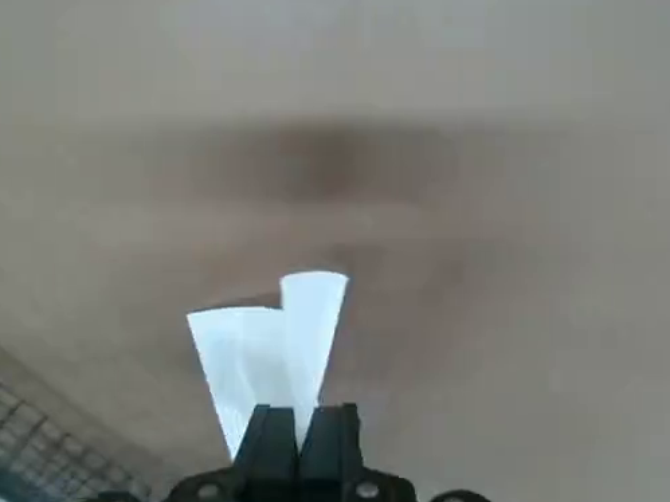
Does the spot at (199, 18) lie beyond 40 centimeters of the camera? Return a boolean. False
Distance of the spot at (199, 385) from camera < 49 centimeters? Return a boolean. True
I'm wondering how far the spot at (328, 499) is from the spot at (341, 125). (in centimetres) 14.2 centimeters.
